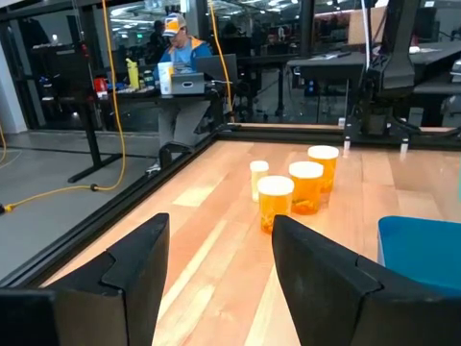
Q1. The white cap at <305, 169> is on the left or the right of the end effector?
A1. Right

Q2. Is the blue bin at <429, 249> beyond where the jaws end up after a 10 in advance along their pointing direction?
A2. No

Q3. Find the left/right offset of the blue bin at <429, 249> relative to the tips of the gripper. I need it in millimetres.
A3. Right: 213 mm

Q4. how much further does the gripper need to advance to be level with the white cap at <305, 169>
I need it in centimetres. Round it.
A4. 31 cm

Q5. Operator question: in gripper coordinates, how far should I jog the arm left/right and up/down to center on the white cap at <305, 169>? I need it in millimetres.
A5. Right: 142 mm, down: 82 mm

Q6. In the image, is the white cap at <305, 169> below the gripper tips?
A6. No

